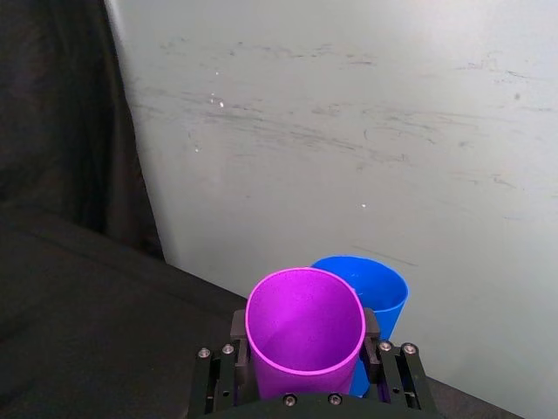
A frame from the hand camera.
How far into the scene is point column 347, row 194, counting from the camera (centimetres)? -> ~62.0 centimetres.
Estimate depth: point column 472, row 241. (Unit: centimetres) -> ~53.3 centimetres.
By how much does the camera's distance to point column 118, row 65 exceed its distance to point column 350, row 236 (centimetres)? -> ~11.6 centimetres.
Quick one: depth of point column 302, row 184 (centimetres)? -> ~66.4 centimetres.
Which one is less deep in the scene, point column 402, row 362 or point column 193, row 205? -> Point column 402, row 362.
